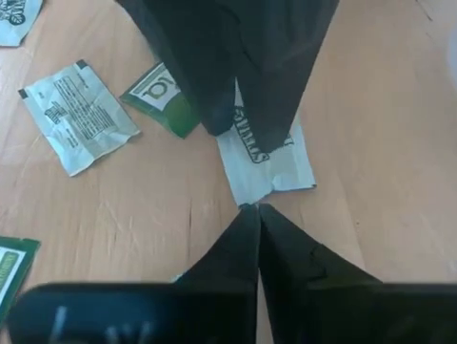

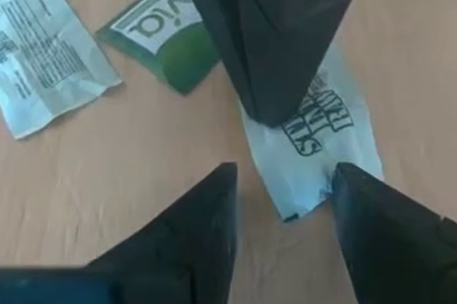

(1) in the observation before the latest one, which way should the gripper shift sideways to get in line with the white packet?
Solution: Left
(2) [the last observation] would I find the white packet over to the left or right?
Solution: Right
